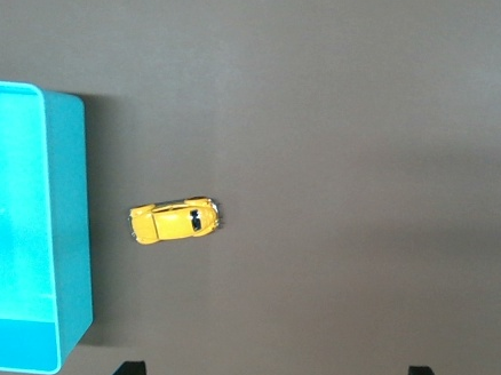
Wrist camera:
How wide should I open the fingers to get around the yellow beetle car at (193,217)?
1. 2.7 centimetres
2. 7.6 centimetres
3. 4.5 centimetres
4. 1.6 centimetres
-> 3
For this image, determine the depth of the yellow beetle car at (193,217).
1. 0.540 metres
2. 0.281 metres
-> 1
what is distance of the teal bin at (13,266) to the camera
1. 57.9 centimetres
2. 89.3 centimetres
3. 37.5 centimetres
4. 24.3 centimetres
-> 1
